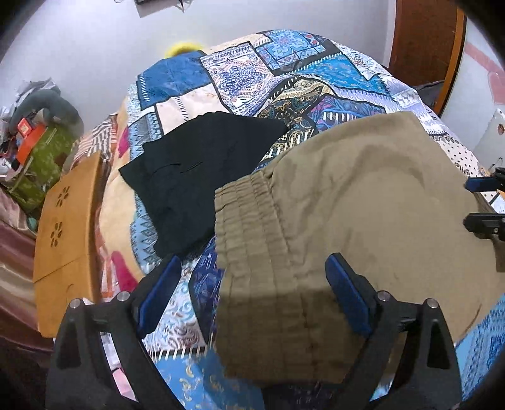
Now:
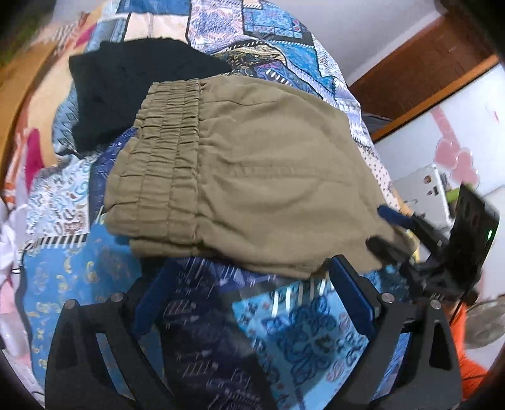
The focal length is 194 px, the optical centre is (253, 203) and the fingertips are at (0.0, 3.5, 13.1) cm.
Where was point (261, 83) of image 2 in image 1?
[326, 140]
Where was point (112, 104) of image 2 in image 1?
[183, 211]
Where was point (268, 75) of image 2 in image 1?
[326, 121]
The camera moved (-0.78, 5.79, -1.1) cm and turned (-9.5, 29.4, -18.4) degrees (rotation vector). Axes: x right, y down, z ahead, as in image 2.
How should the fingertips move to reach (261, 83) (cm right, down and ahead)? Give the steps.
Same point in image 1: (326, 140)
Lens distortion: too large to triangulate
Depth ≈ 18.2 cm
Right of the camera ≈ 0.8 cm
Down from the camera ≈ -13.1 cm
Offset = (right, down, depth) - fingertips = (0.8, -13.1, 18.2) - (0.0, 3.5, 13.1) = (0.8, -16.6, 5.1) cm
Would closing now pinch that exact spot? no
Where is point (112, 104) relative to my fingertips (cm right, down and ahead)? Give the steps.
Same point in image 1: (183, 211)
Lens distortion: too large to triangulate
Depth ≈ 18.6 cm
Right of the camera ≈ -19.2 cm
Down from the camera ≈ -13.4 cm
Offset = (right, down, depth) - fingertips = (-19.2, -13.4, 18.6) - (0.0, 3.5, 13.1) = (-19.2, -16.9, 5.5) cm
Would closing now pinch that exact spot? no
